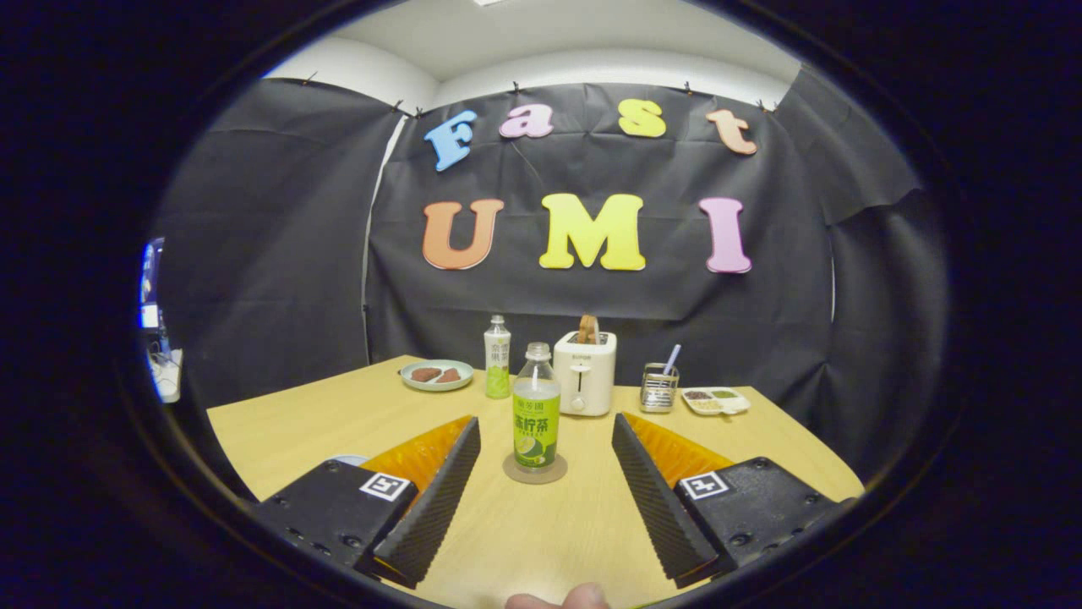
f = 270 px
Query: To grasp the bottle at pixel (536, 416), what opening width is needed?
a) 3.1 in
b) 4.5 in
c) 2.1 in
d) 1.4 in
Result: c
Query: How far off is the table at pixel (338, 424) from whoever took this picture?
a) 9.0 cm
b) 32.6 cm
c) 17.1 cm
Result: b
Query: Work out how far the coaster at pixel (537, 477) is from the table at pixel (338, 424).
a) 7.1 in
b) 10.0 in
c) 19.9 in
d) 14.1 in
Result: d
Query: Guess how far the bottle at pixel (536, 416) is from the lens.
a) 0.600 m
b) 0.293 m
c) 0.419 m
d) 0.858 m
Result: b
